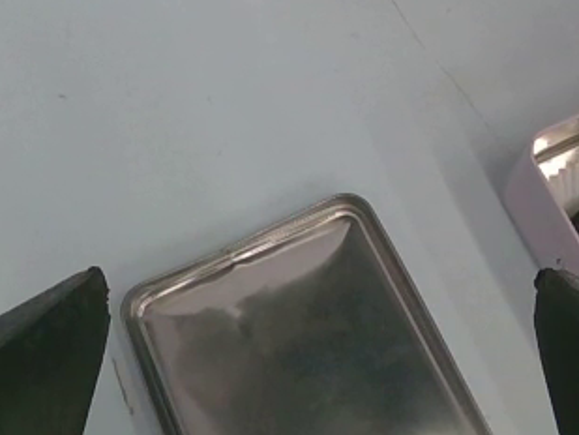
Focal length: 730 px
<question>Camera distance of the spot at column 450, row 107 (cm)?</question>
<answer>Roughly 35.1 centimeters.</answer>
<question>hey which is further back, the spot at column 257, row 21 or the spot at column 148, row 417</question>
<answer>The spot at column 257, row 21.</answer>
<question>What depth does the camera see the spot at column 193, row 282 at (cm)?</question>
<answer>Roughly 32.5 centimeters.</answer>
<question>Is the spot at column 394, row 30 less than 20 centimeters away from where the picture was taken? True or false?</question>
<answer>False.</answer>
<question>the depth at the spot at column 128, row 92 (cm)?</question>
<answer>Roughly 36.0 centimeters.</answer>
